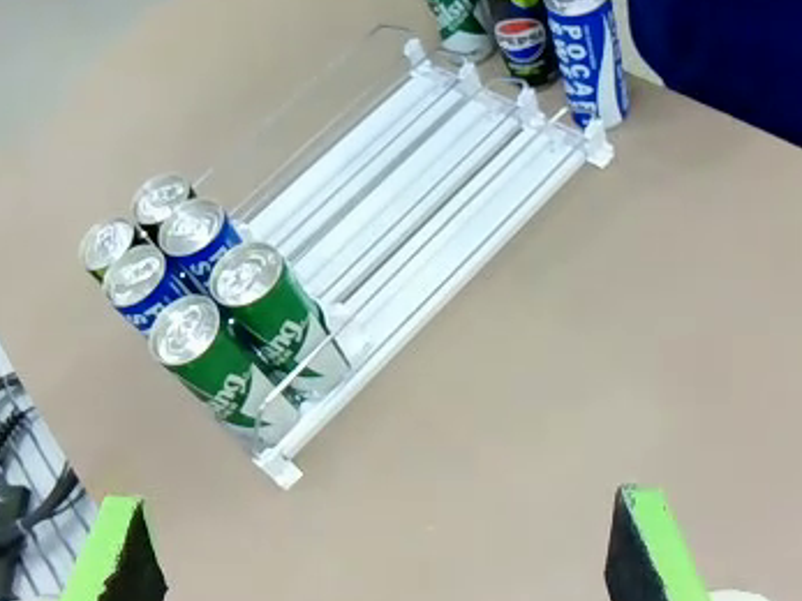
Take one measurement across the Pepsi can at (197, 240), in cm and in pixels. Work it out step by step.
Physical size ≈ 5.1 cm
Endpoints: (178, 266), (221, 209)
Apparent size = √((221 − 178)² + (266 − 209)²) = 71 px
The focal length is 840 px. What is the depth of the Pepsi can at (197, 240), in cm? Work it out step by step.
Distance = focal length × physical size / apparent size = 840 × 5.1 / 71 = 60.3 cm
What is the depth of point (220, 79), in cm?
93.4
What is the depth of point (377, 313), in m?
0.659
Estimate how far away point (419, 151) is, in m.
0.752
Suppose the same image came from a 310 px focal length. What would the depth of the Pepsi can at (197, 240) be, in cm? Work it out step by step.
Distance = focal length × physical size / apparent size = 310 × 5.1 / 71 = 22.3 cm
